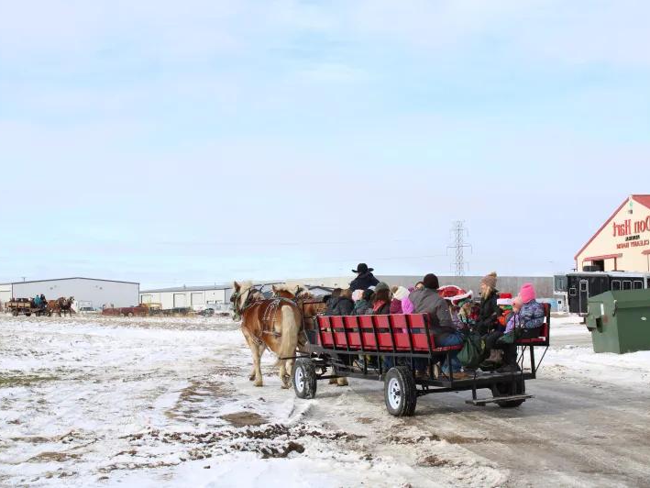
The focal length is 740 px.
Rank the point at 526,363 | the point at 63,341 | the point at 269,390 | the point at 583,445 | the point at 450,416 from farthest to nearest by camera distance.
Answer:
the point at 63,341 → the point at 526,363 → the point at 269,390 → the point at 450,416 → the point at 583,445

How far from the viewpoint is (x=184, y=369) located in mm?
17709

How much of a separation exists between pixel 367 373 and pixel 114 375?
685cm

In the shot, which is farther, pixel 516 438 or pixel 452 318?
pixel 452 318

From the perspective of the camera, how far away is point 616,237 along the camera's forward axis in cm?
4805

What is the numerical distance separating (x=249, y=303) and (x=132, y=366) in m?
4.66

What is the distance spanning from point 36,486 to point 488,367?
6.21 metres

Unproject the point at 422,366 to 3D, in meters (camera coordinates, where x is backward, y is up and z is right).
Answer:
(-10.19, -1.68, 1.33)

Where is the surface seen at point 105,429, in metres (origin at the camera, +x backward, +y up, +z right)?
(-8.84, -2.19, -2.59)

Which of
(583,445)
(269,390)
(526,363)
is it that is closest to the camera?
(583,445)

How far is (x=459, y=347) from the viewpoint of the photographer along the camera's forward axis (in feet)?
31.2

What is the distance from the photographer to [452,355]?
9.68 metres

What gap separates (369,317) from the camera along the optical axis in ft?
35.1

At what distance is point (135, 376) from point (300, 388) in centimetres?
474

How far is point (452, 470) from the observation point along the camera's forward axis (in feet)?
22.2

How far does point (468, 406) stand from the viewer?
36.1ft

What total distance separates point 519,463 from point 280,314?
7.24 m

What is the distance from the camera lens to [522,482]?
625cm

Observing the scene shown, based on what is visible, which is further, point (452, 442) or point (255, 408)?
point (255, 408)

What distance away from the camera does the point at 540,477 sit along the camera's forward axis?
6.40 meters

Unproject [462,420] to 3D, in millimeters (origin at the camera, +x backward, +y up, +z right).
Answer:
(-9680, -2305, 1796)

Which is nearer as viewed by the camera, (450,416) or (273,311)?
(450,416)

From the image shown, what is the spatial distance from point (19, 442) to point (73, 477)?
6.51ft
